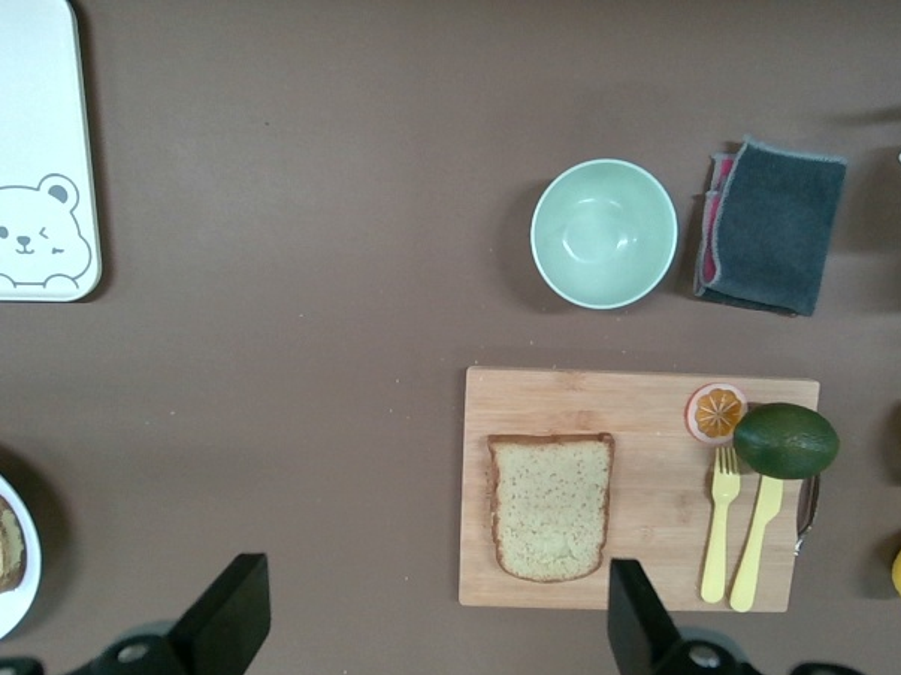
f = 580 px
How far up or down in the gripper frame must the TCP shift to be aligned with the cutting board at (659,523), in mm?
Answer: 142 mm down.
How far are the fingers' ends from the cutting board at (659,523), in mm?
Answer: Around 444 mm.
